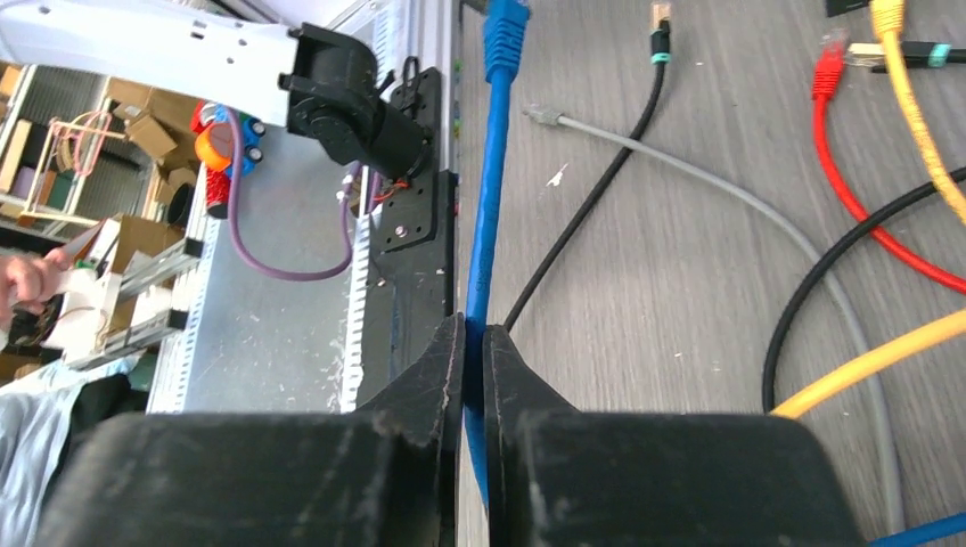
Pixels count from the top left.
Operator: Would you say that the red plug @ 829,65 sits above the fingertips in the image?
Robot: yes
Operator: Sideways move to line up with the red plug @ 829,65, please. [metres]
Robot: 0.202 meters right
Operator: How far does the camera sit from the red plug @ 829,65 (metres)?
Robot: 0.282 meters
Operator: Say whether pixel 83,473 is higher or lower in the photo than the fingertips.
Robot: lower
